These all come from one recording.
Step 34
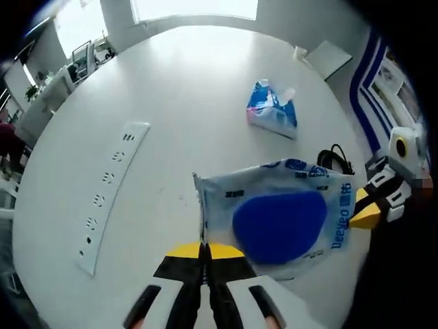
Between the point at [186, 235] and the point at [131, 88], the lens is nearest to the point at [186, 235].
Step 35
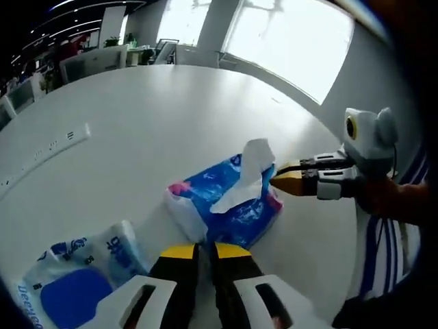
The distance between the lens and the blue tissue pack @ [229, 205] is 5 in.
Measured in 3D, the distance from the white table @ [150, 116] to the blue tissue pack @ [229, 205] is 10 in.
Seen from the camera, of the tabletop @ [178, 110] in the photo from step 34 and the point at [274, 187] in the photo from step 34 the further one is the tabletop @ [178, 110] in the photo from step 34.
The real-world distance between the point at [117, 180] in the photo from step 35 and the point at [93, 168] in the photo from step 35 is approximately 2 in.
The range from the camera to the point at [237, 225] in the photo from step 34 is 5 in.
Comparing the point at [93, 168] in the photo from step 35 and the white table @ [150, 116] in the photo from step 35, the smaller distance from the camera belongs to the point at [93, 168] in the photo from step 35.
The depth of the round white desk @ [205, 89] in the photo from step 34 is 12 in.
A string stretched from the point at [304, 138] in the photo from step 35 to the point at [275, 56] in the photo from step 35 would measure 74 in.
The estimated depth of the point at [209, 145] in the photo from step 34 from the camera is 10 in.
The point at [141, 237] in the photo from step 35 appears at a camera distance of 5 in.
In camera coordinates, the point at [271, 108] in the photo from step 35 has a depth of 18 in.
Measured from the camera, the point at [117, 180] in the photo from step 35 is 7 in away.
